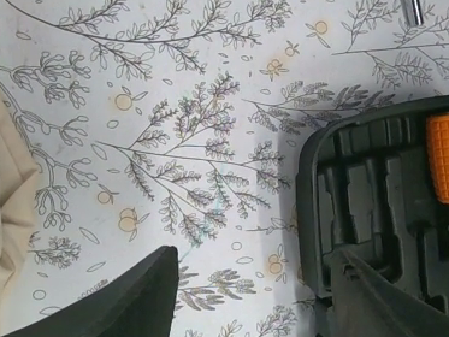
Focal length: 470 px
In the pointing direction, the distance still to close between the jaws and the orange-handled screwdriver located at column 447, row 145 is 14.5 centimeters.
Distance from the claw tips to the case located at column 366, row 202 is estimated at 16.5 centimeters.
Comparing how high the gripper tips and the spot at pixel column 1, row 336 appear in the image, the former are higher.
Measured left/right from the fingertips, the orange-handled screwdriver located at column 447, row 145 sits 12.7 centimeters right.
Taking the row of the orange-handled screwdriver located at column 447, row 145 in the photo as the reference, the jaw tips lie below it.
